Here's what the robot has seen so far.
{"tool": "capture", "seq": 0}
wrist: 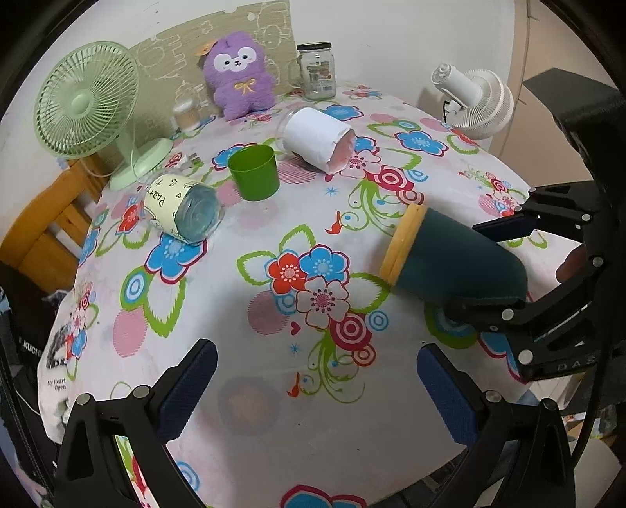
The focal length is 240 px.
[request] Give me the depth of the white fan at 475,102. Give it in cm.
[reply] 48.5 centimetres.
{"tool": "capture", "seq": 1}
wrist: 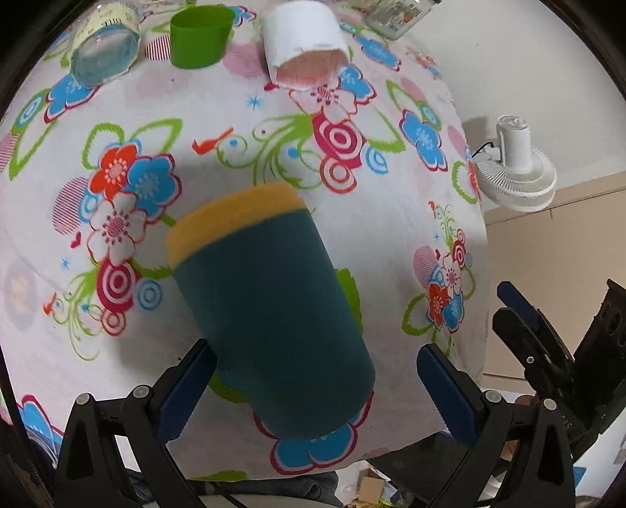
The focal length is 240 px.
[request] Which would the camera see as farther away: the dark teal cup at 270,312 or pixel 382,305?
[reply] Pixel 382,305.
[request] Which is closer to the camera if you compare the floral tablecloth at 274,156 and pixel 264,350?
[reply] Pixel 264,350.
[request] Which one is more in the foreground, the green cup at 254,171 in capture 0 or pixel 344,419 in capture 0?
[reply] Pixel 344,419 in capture 0.
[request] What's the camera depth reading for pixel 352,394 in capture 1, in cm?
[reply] 9.9 centimetres.
